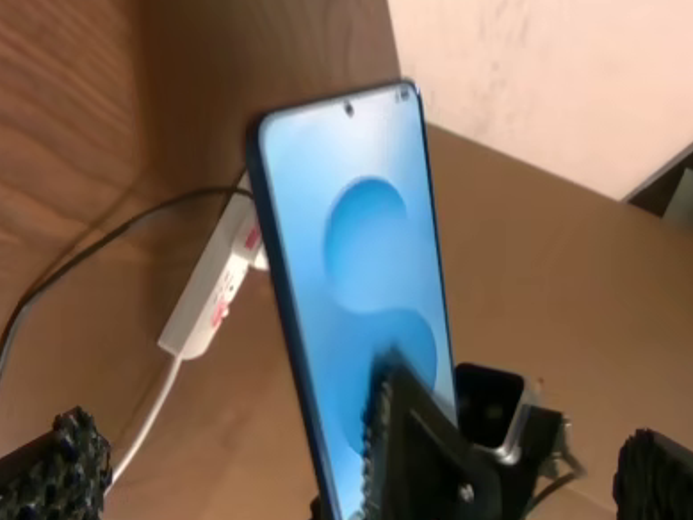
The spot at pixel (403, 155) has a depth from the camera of 20.3cm.
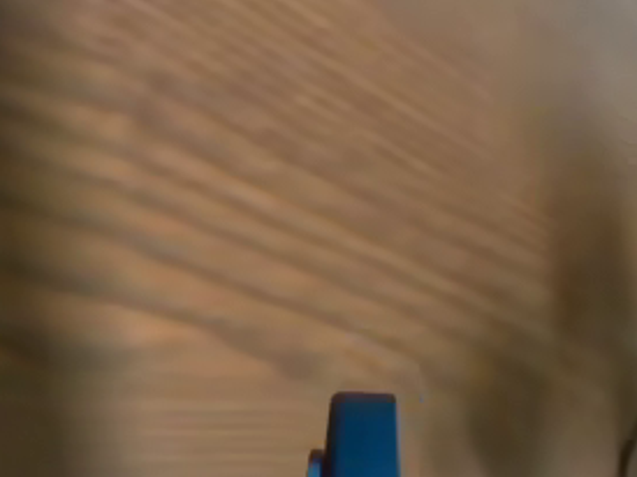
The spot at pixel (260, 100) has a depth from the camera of 24.4cm.
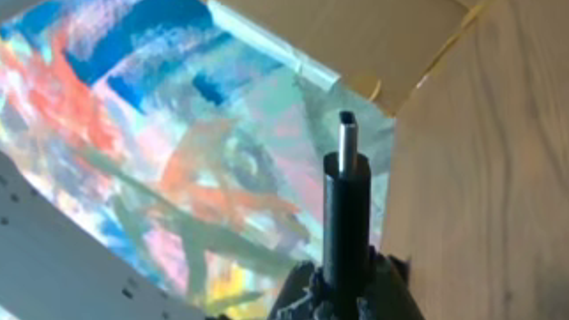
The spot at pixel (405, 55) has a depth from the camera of 82.5cm.
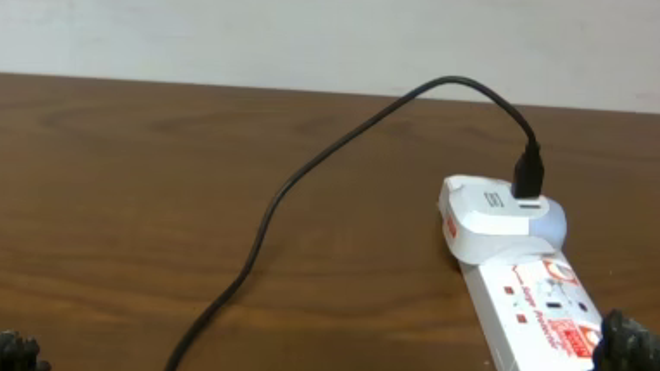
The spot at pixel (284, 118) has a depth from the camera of 55.0cm.
